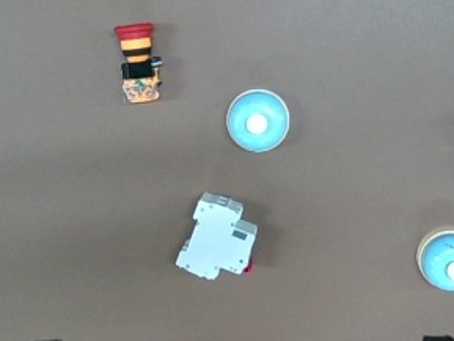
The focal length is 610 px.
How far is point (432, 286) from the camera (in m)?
0.650
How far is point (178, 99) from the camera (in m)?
0.628
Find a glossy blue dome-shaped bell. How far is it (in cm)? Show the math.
Location: (448, 255)
Edge pixels: (448, 227), (448, 289)
Apparent span = 289 − 227 = 62 px
Physical span ≈ 6.4 cm
Distance from the camera = focal length × physical span ÷ apparent span = 610 × 6.4 ÷ 62 = 63.0 cm
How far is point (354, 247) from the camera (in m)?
0.646
